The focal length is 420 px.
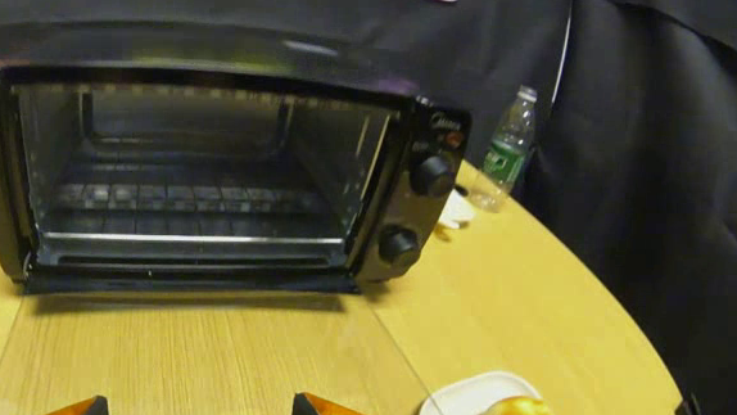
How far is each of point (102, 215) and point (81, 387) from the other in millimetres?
152

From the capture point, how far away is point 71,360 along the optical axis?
0.606ft

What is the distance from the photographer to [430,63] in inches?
33.30

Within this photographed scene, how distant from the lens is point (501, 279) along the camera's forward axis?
44.8cm

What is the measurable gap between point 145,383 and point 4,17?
67.1 cm

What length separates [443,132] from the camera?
0.919 ft

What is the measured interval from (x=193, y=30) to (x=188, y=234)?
0.524m

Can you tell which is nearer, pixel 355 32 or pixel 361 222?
pixel 361 222

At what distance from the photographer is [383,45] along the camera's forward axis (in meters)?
0.801

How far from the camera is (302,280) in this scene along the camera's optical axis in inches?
11.89

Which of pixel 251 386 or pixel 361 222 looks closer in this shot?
pixel 251 386

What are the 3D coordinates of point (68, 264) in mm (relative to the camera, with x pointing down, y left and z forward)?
(42, 195, 215)

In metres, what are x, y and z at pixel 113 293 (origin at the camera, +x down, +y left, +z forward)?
(0.070, 0.177, 0.243)

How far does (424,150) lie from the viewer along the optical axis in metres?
0.281

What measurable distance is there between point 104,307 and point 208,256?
0.087 metres

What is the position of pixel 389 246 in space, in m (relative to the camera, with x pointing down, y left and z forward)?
(0.032, -0.017, 0.311)

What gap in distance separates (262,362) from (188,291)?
0.078m

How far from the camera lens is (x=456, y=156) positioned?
0.960 feet

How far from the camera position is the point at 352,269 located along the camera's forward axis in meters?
0.324

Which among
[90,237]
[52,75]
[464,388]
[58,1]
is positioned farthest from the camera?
[58,1]

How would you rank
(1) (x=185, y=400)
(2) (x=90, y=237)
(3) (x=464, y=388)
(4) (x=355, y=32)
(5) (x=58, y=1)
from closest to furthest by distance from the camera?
1. (1) (x=185, y=400)
2. (2) (x=90, y=237)
3. (3) (x=464, y=388)
4. (5) (x=58, y=1)
5. (4) (x=355, y=32)

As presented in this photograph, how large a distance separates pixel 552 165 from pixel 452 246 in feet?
2.290

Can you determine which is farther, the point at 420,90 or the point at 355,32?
the point at 355,32
